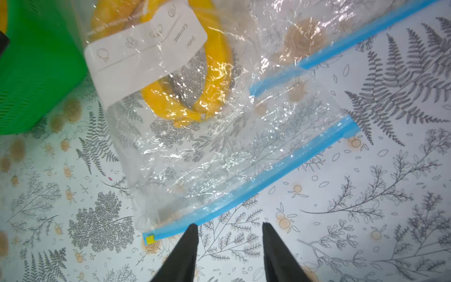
The approach-axis offset between the TCP and the zip-top bag seen at column 195, row 158 is 0.122 metres.
The side-to-side move that centers the gripper on the zip-top bag seen at column 195, row 158 is 0.045 metres left.
